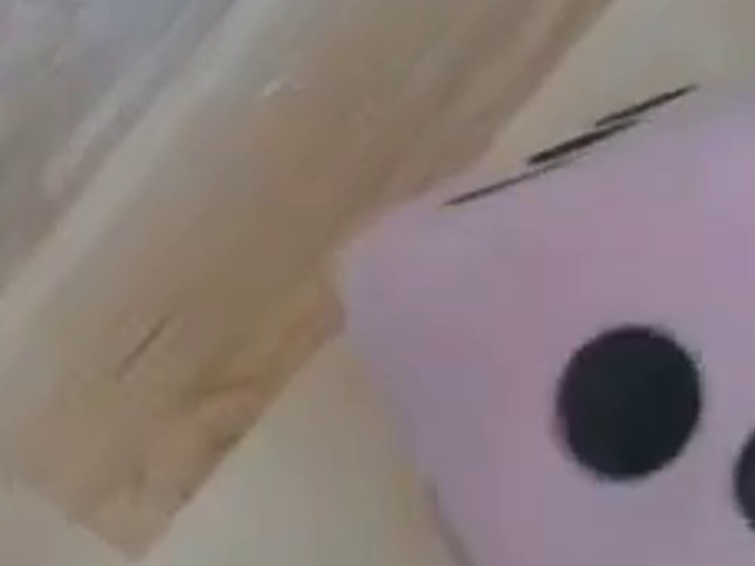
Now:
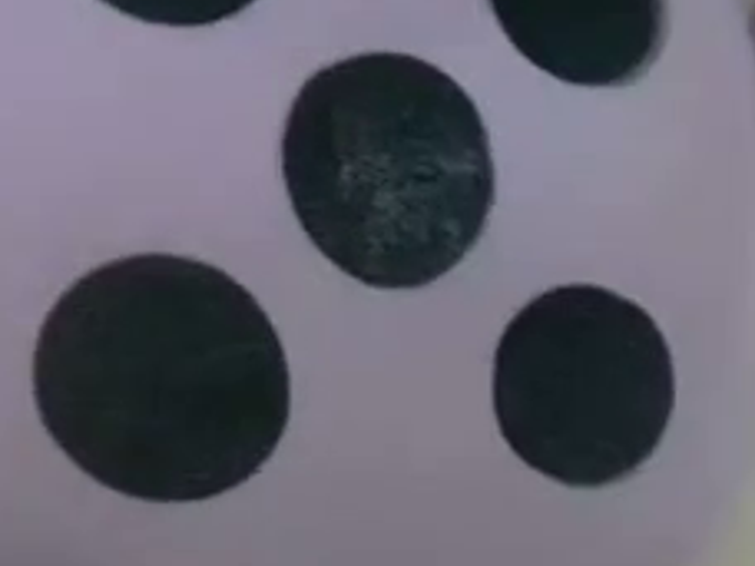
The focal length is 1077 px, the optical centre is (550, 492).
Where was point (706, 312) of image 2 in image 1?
moved
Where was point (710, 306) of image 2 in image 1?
moved
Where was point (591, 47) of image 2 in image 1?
moved
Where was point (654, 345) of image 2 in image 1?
moved
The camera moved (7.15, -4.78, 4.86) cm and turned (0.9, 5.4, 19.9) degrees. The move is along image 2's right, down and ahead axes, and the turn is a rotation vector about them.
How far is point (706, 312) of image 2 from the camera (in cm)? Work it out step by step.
In image 1: it moved, so can't triangulate
Depth ≈ 9.6 cm
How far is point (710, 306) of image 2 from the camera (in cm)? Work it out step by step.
In image 1: it moved, so can't triangulate
Depth ≈ 9.6 cm
